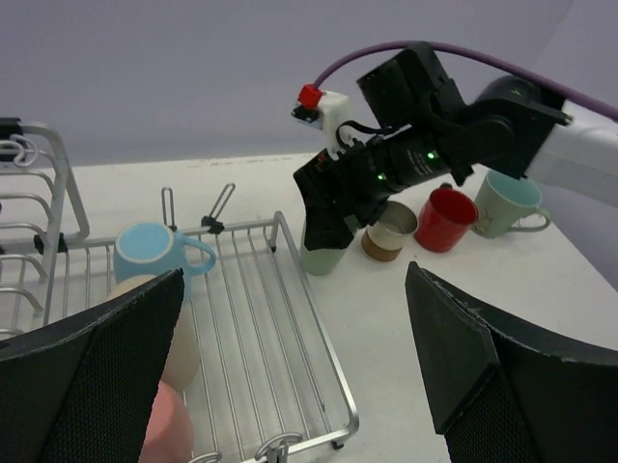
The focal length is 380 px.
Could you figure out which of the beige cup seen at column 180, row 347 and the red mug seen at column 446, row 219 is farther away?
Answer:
The red mug.
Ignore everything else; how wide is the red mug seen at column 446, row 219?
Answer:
8.3 cm.
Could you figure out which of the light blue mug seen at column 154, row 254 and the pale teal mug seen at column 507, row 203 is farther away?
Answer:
The pale teal mug.
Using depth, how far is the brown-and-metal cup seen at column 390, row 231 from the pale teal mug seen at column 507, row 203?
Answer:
23.9 cm.
